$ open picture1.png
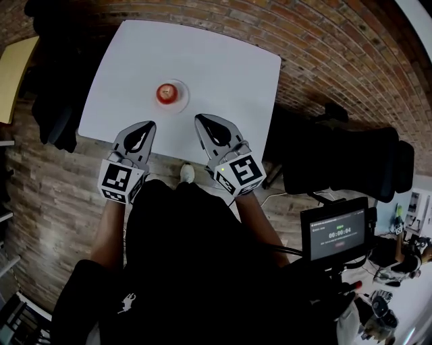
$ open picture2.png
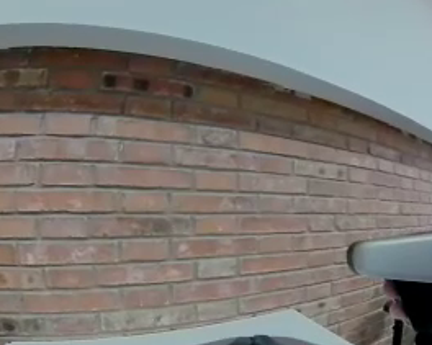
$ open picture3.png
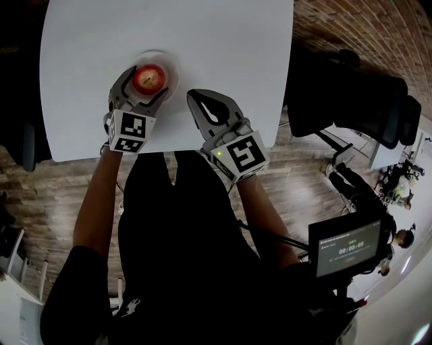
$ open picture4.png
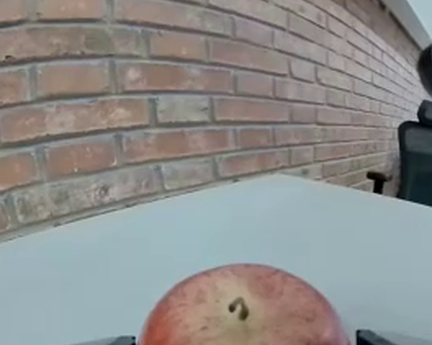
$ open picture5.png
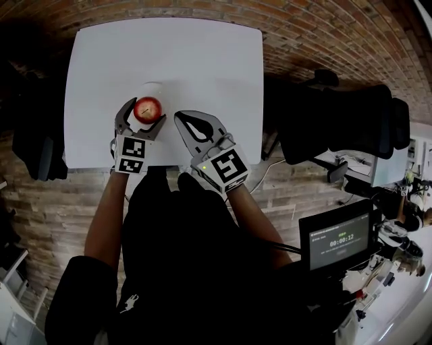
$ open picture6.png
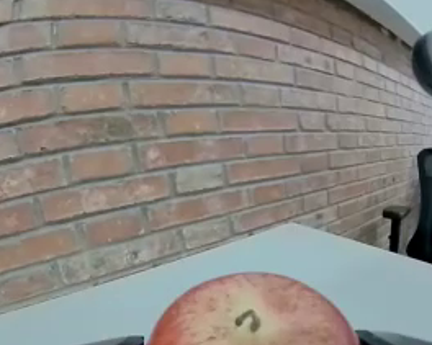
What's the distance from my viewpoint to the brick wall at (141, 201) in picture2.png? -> about 0.55 metres
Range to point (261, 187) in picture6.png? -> about 0.57 metres
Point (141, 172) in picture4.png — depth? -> about 0.41 metres
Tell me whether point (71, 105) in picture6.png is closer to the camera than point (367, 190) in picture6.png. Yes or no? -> yes
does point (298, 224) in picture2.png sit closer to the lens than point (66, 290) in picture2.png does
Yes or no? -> no
